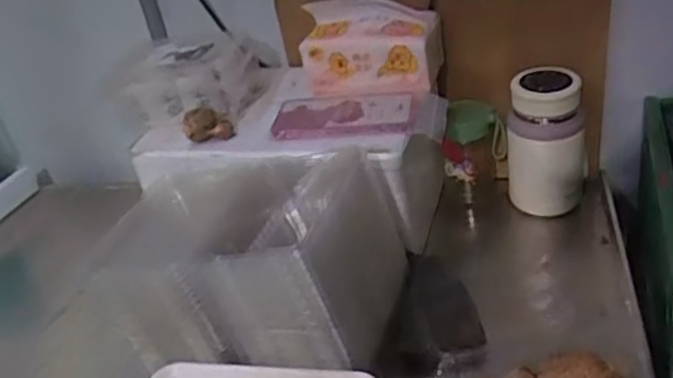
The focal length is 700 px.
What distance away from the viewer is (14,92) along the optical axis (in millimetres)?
1301

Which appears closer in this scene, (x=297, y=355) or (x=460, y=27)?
(x=297, y=355)

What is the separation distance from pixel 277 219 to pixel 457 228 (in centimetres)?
28.6

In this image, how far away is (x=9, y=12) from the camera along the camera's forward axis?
1.183 metres

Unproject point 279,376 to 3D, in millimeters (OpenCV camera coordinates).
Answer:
(-47, 157, 598)

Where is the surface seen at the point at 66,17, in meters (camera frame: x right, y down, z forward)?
(-0.427, -0.273, 1.146)

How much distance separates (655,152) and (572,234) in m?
0.158

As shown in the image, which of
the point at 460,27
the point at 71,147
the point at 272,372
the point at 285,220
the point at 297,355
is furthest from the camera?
the point at 71,147

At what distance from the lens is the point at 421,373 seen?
2.414ft

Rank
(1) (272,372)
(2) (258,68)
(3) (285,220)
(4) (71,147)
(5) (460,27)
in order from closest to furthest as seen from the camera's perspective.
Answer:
(1) (272,372), (3) (285,220), (5) (460,27), (2) (258,68), (4) (71,147)

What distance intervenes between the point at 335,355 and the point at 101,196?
2.380 ft

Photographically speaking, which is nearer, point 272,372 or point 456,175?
point 272,372

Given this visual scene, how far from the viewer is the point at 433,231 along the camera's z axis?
2.969ft

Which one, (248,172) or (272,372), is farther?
(248,172)

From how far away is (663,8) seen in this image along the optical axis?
2.653ft

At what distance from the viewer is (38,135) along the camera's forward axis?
4.437 feet

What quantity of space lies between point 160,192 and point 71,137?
59.5 cm

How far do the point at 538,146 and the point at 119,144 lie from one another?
815 mm

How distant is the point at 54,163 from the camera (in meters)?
1.385

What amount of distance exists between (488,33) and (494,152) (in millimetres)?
176

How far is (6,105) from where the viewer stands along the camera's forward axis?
4.355 ft

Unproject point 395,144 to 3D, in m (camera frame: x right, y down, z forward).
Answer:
(0.069, -0.051, 0.809)

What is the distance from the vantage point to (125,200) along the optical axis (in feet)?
4.115
